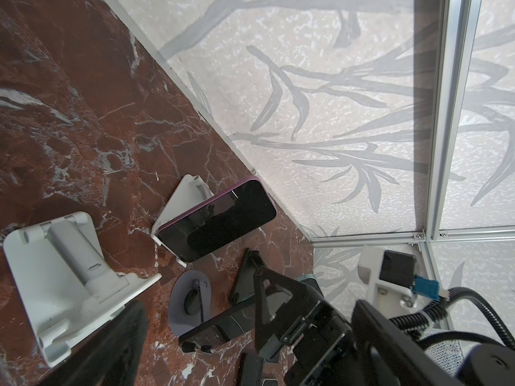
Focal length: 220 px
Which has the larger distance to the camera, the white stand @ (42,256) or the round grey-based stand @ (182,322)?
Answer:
round grey-based stand
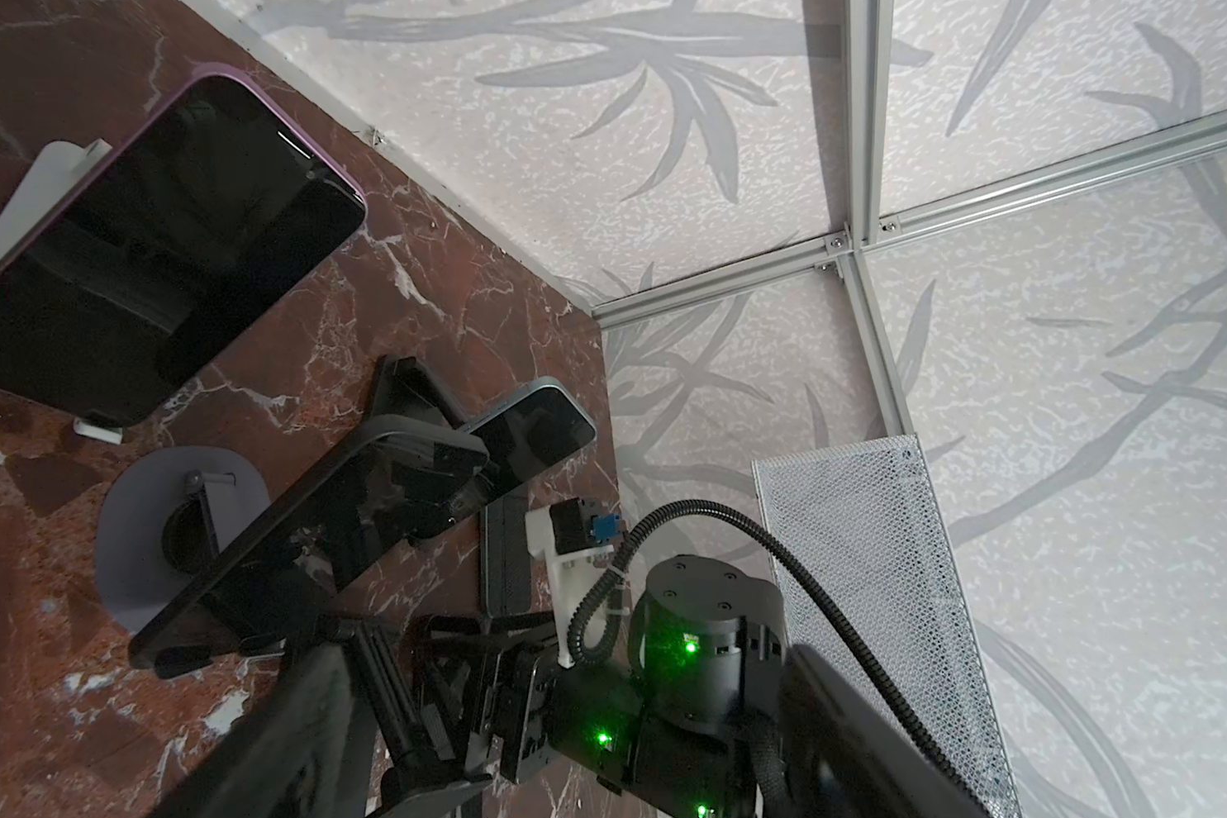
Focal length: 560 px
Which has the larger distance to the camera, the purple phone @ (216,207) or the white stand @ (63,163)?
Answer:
white stand
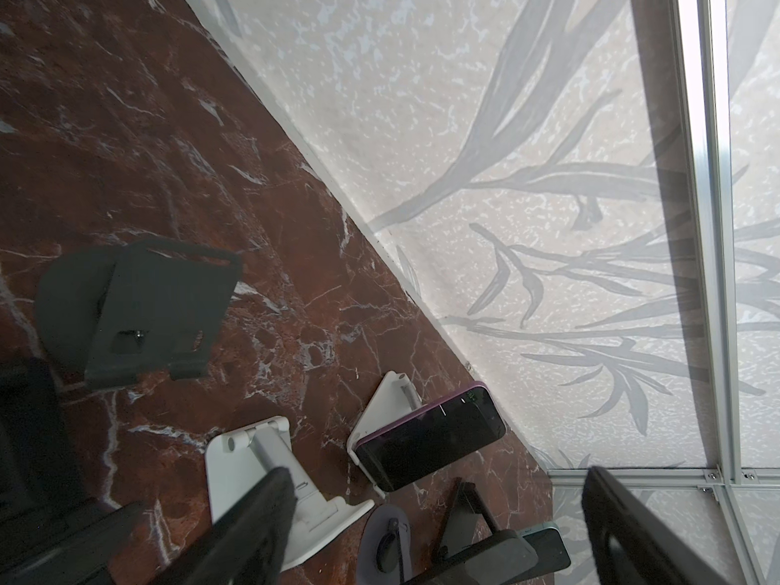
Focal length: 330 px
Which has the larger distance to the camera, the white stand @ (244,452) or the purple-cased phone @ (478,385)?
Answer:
purple-cased phone
